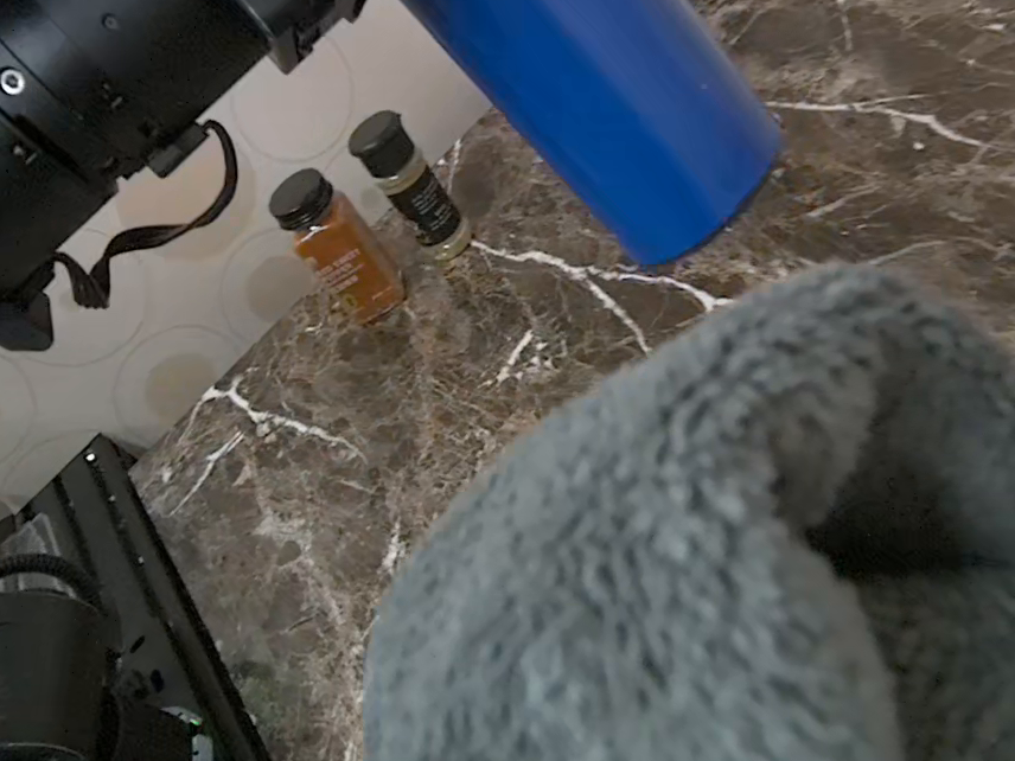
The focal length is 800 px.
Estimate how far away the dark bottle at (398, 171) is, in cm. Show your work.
Actual span ≈ 11.2 cm
Edges: (365, 119), (452, 257)
Apparent span = √((452 - 365)² + (257 - 119)²) = 163 px
Distance = focal length · actual span / apparent span = 800 · 11.2 / 163 = 55.0 cm
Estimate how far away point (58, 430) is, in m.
0.629
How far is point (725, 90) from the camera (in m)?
0.237
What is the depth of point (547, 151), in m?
0.242
